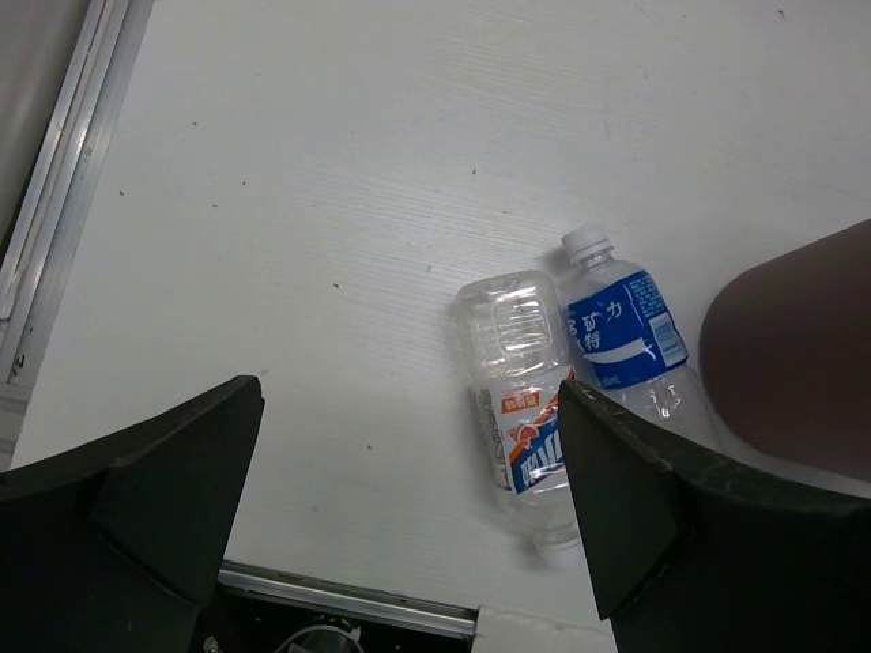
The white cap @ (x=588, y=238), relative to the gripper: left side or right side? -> It's right for the white cap @ (x=588, y=238).
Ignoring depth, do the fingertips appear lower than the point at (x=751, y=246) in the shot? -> Yes.
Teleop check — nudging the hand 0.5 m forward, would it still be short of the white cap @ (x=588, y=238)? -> No.
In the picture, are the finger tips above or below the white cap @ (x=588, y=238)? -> The finger tips appear below the white cap @ (x=588, y=238) in the picture.
